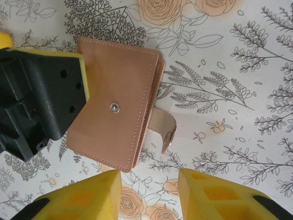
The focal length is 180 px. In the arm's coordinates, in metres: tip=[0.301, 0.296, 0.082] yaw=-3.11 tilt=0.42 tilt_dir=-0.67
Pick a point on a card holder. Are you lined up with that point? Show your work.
Card holder: at (116, 105)
Spot straight below the gripper: (173, 137)
Gap right in the picture ≈ -0.044 m
Gap up in the picture ≈ 0.029 m
Picture right, in the arm's axes = (cos(yaw), sin(yaw)) = (cos(-3.11), sin(-3.11)) = (-1.000, -0.032)
Picture up, in the arm's axes = (-sin(yaw), cos(yaw)) = (0.032, -1.000)
Move = gap right × picture right + gap up × picture up = -0.044 × (-1.000, -0.032) + 0.029 × (0.032, -1.000) = (0.045, -0.028) m
Target = tip + move = (0.301, 0.296) + (0.045, -0.028) = (0.346, 0.268) m
Distance to move = √(0.045² + (-0.028)²) = 0.053 m
Lined up (within 0.02 m)? 0.053 ≥ 0.02, so no
